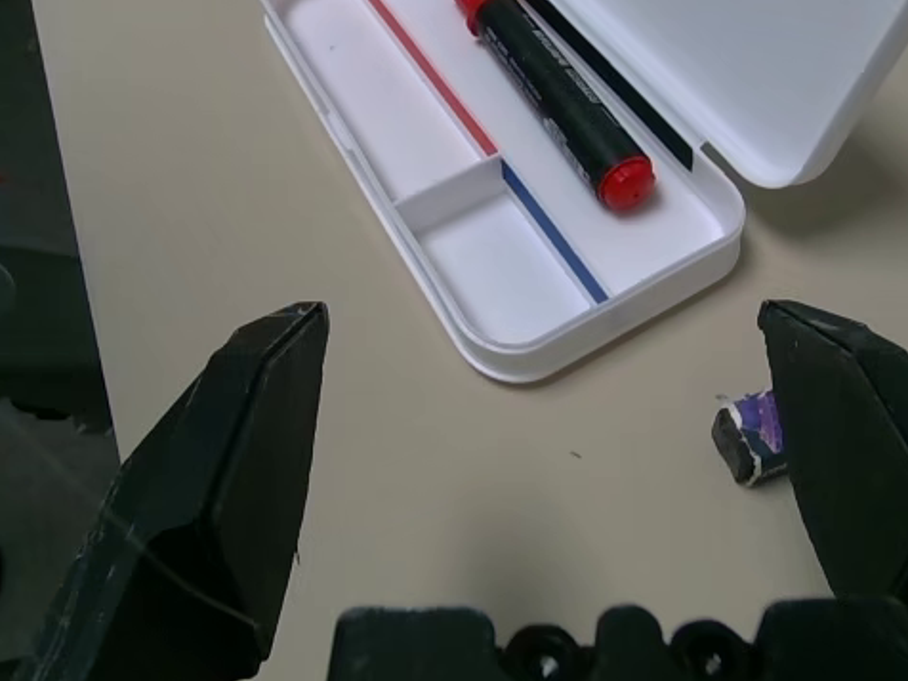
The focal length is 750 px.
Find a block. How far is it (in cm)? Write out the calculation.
Location: (754, 433)
Endpoints: (740, 399), (757, 481)
Size in the image = √((757 - 740)² + (481 - 399)²) = 84 px
Actual size ≈ 1.8 cm
Distance = focal length · actual size / size in the image = 750 · 1.8 / 84 = 16.1 cm
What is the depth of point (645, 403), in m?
0.184
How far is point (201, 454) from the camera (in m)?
0.080
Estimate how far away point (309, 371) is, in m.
0.109
